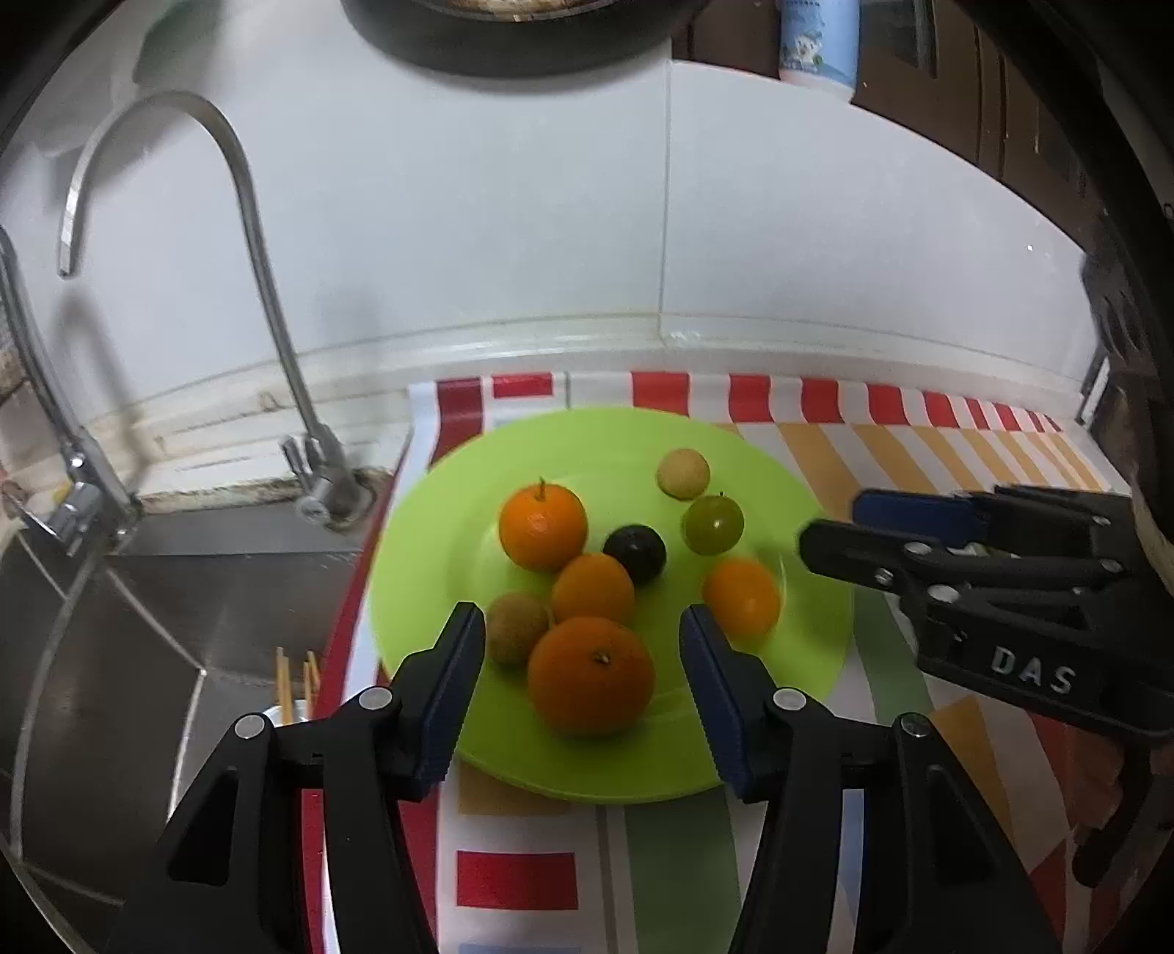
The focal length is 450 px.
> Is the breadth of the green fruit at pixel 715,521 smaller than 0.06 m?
Yep
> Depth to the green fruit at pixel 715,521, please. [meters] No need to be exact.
Relative to the camera, the green fruit at pixel 715,521 sits at a depth of 0.20 m.
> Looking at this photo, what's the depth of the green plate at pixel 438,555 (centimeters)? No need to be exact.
The estimated depth of the green plate at pixel 438,555 from the camera is 20 cm.
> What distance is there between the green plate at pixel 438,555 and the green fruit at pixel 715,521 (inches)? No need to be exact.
Going straight from the green plate at pixel 438,555 to the green fruit at pixel 715,521 covers 5 in.
